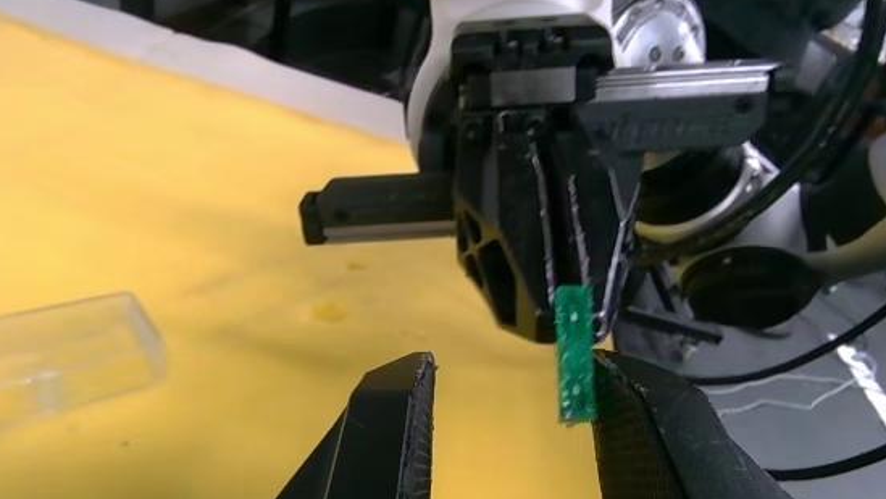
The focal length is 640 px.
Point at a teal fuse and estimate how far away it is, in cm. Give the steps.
Location: (573, 301)
Edges: (573, 286), (576, 422)
Apparent span = √((576 − 573)² + (422 − 286)²) = 136 px
Physical span ≈ 1.9 cm
Depth = focal length × physical span / apparent span = 640 × 1.9 / 136 = 8.9 cm
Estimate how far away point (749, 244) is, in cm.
30.0
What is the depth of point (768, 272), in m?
0.300
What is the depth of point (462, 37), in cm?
14.0
